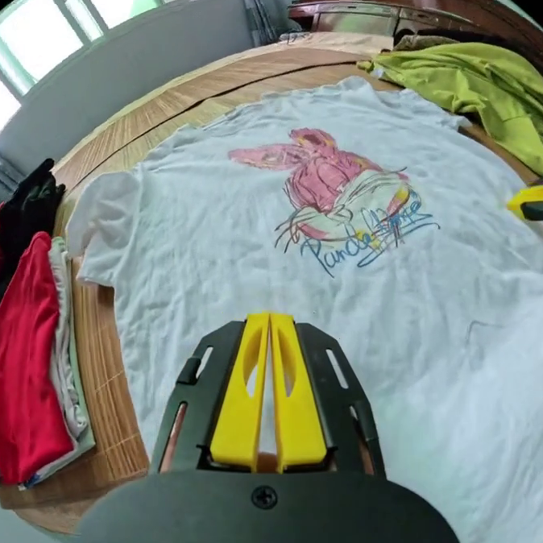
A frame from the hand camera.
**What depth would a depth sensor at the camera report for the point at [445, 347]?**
roughly 16.9 centimetres

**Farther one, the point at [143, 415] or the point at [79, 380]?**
the point at [79, 380]

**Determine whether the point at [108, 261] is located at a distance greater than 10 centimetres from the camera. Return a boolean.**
true

